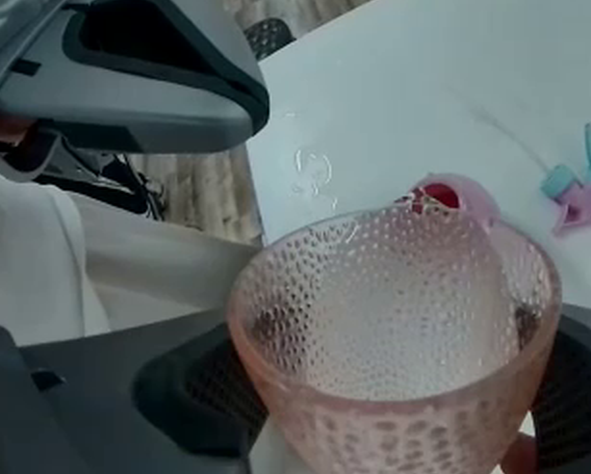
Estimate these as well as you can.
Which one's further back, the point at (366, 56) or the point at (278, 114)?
point at (278, 114)
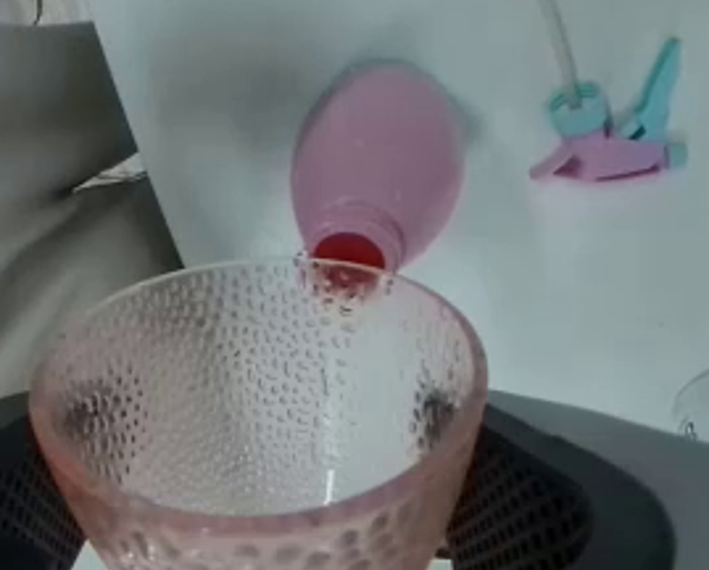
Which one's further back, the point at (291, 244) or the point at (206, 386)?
point at (291, 244)
